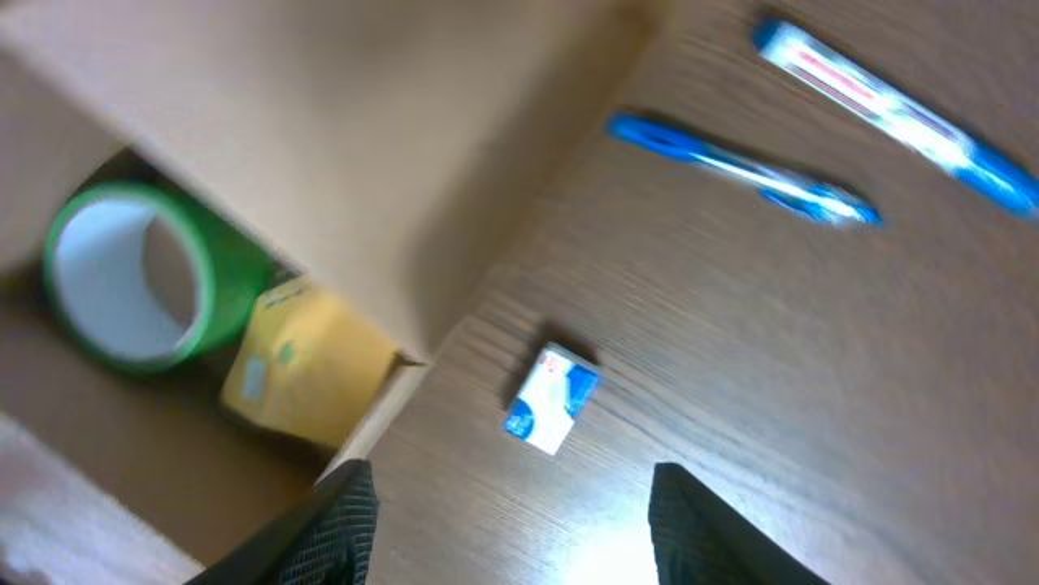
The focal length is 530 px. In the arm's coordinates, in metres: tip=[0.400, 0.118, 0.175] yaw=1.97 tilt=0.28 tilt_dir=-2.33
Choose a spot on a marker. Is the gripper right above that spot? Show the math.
Marker: pixel (968, 160)
Spot straight below the gripper: (557, 299)
Offset right in the image ≈ 0.177 m
Offset up in the image ≈ 0.070 m
Image right, in the arm's axes = (cos(yaw), sin(yaw)) = (cos(1.97), sin(1.97)) = (-0.389, 0.921)
Image up, in the arm's axes = (-sin(yaw), cos(yaw)) = (-0.921, -0.389)
Move = offset right × image right + offset up × image up = 0.177 × (-0.389, 0.921) + 0.070 × (-0.921, -0.389) = (-0.133, 0.136) m
Goal = tip + move = (0.400, 0.118) + (-0.133, 0.136) = (0.267, 0.254) m
Length of the move = √((-0.133)² + 0.136²) = 0.190 m
Lined up (within 0.02 m)? 0.190 ≥ 0.02, so no
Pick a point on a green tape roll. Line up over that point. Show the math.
Green tape roll: pixel (127, 327)
Spot straight below the gripper: (557, 299)
Offset right in the image ≈ -0.225 m
Offset up in the image ≈ -0.017 m
Image right, in the arm's axes = (cos(yaw), sin(yaw)) = (cos(1.97), sin(1.97)) = (-0.389, 0.921)
Image up, in the arm's axes = (-sin(yaw), cos(yaw)) = (-0.921, -0.389)
Move = offset right × image right + offset up × image up = -0.225 × (-0.389, 0.921) + (-0.017) × (-0.921, -0.389) = (0.103, -0.201) m
Goal = tip + move = (0.400, 0.118) + (0.103, -0.201) = (0.503, -0.083) m
Length of the move = √(0.103² + (-0.201)²) = 0.226 m
Lined up before the move (within 0.02 m)? 0.226 ≥ 0.02, so no
